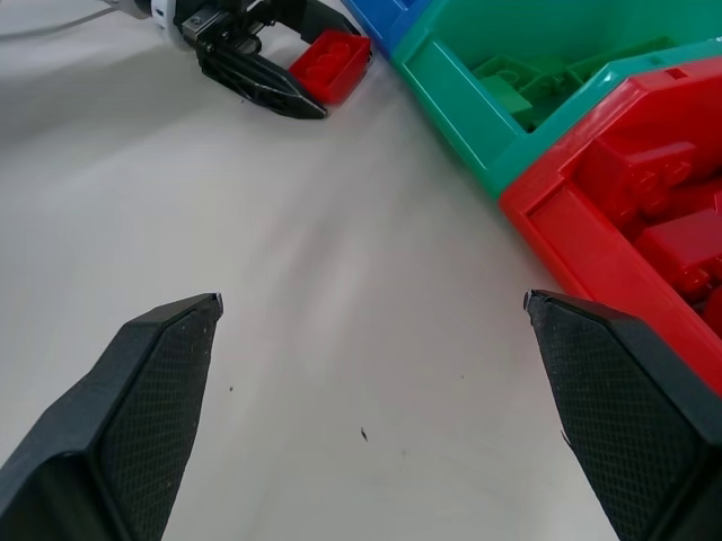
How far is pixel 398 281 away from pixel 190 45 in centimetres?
19.4

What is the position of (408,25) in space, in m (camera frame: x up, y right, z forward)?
(0.135, 0.030, 0.245)

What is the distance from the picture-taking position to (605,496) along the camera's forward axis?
72 millimetres

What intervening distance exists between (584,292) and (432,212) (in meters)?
0.087

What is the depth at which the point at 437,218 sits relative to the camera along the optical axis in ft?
0.757

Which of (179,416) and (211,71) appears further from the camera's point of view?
(211,71)

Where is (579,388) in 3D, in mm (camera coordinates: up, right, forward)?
(-22, 41, 81)

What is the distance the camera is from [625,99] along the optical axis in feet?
0.536

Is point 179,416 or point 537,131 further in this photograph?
point 537,131

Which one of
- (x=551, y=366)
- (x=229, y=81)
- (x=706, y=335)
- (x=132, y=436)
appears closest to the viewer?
(x=132, y=436)

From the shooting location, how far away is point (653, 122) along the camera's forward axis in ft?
0.566

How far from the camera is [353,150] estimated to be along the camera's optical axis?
0.263 m

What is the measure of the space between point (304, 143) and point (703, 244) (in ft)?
0.663

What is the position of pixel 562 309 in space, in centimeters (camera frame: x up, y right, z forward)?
(-0.8, 4.1, 8.8)

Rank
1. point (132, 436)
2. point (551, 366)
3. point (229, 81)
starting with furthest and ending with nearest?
point (229, 81)
point (551, 366)
point (132, 436)

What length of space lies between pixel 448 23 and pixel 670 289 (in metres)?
0.174

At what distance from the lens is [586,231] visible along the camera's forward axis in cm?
17.2

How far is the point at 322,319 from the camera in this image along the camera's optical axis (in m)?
0.197

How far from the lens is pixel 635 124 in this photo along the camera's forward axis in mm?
170

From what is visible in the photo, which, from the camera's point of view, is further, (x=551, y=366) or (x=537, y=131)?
(x=537, y=131)

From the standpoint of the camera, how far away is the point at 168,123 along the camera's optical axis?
27.8cm

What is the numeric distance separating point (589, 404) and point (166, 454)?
72mm

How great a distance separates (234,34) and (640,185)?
0.236 m
